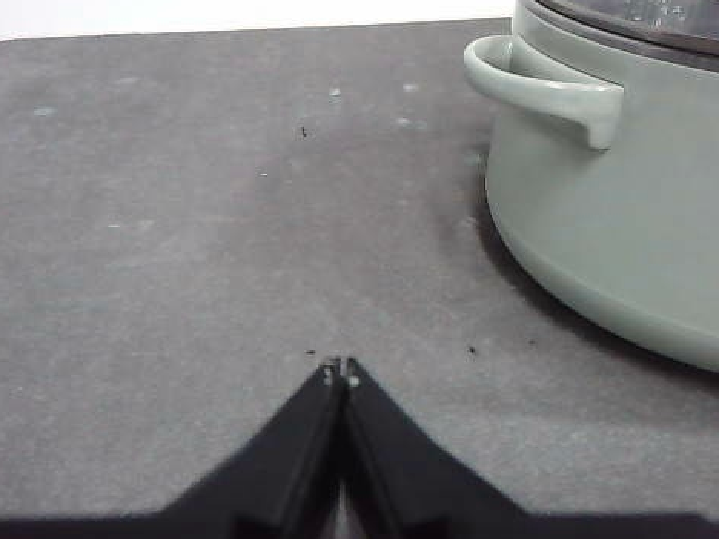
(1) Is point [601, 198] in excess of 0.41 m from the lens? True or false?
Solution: False
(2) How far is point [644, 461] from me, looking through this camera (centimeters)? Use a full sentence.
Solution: Point [644, 461] appears at a camera distance of 25.7 cm.
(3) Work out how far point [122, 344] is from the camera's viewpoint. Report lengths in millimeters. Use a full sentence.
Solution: From where the picture was taken, point [122, 344] is about 312 mm away.
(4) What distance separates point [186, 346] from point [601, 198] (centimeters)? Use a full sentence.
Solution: The estimated distance from point [601, 198] to point [186, 346] is 18.5 cm.
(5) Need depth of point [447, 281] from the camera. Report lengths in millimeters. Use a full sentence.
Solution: Point [447, 281] has a depth from the camera of 348 mm.
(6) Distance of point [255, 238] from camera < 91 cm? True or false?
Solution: True
